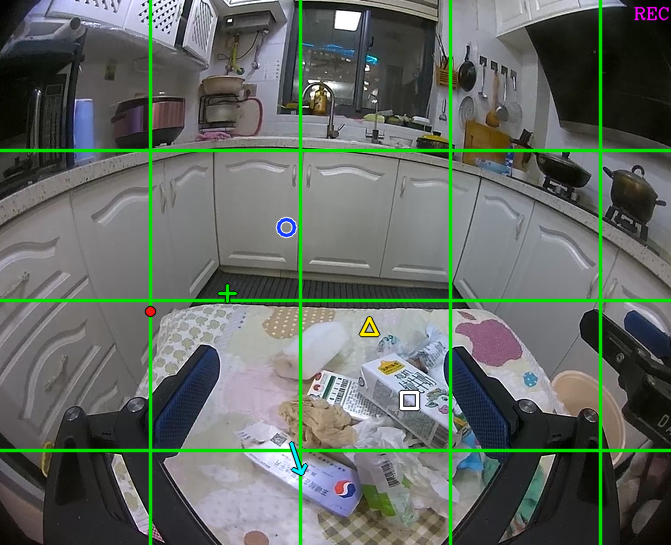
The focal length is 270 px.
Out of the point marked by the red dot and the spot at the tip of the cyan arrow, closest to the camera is the spot at the tip of the cyan arrow.
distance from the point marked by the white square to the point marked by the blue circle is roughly 124 cm
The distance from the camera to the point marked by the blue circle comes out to 135 cm.
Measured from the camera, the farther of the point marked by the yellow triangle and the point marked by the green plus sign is the point marked by the green plus sign.
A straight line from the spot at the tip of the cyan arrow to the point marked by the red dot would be 83 cm long.
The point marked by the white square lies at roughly 20 cm from the camera.
